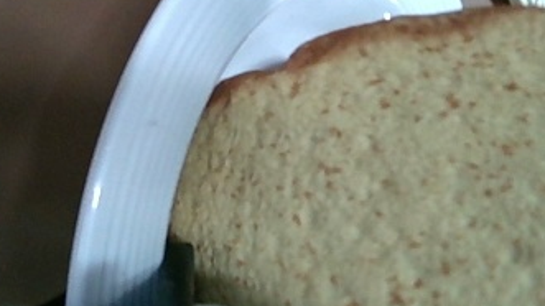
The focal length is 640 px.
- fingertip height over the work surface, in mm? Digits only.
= 31
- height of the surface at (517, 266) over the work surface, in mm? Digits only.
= 105
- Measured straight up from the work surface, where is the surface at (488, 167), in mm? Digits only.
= 93
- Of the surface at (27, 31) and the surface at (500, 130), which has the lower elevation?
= surface at (27, 31)
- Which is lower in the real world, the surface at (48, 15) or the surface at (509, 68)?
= surface at (48, 15)
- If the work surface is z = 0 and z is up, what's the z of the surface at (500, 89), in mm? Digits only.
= 88
